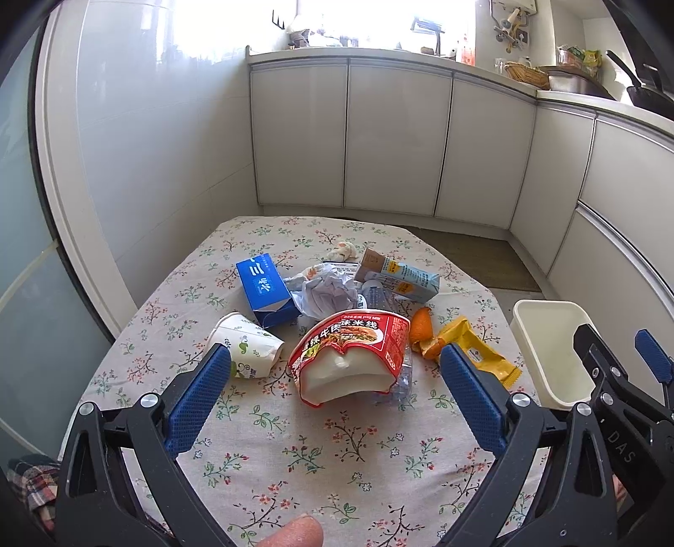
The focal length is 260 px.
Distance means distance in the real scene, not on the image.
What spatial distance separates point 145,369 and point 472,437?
0.411m

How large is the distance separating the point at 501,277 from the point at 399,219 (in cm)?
50.7

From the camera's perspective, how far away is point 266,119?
0.890m

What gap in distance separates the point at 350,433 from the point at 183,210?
2.241 ft

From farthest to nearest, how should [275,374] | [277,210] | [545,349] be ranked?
[277,210], [545,349], [275,374]

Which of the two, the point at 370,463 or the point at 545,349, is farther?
the point at 545,349

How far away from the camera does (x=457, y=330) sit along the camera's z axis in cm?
31.5

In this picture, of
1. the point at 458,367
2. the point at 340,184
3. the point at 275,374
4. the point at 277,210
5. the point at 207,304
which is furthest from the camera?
the point at 277,210

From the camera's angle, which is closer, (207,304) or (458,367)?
(458,367)

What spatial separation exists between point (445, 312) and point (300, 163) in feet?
2.866

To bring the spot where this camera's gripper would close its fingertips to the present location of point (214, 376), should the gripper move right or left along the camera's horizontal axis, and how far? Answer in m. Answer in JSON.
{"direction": "left", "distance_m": 0.048}

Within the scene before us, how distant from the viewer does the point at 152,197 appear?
491mm

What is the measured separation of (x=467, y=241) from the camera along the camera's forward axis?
3.479 ft

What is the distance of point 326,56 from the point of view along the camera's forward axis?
70.4 centimetres

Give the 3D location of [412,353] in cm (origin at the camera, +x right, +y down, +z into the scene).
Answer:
(9.5, 9.9, 31.0)

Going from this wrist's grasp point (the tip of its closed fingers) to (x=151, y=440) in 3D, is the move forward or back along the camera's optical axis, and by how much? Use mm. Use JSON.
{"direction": "back", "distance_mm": 85}

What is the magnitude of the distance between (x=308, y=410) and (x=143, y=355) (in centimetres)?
24.6

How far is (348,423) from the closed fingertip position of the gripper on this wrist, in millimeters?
160

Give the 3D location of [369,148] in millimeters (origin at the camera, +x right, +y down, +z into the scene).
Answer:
(127, -495, 926)

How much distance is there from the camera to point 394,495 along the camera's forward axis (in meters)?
0.174

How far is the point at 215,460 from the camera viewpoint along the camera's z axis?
19.0 cm

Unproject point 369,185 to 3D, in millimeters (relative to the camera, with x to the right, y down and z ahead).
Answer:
(134, -370, 1024)

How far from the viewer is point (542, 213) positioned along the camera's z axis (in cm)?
75.4

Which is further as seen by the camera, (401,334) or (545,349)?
(545,349)

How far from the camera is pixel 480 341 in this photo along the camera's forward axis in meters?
0.288

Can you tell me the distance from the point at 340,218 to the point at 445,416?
999 mm

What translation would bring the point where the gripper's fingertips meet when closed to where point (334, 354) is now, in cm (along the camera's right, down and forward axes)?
(-0.2, 3.3, 8.4)
